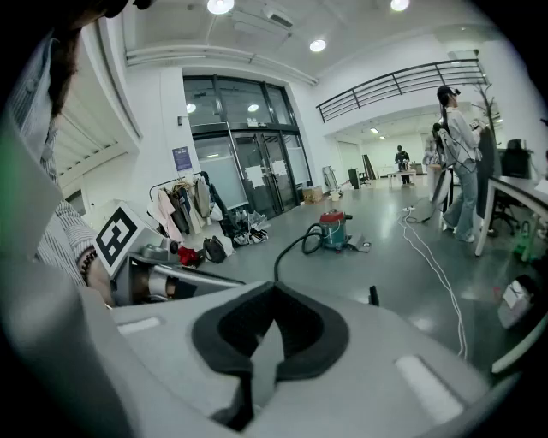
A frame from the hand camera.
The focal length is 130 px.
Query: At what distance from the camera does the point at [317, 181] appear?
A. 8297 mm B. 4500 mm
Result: B
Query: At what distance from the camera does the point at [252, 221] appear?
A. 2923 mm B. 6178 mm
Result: A
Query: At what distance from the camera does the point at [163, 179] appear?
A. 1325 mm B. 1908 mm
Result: B
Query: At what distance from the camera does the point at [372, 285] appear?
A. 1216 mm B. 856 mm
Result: B
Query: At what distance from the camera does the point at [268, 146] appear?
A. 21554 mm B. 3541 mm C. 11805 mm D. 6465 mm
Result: B
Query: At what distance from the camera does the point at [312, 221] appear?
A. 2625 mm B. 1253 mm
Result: A
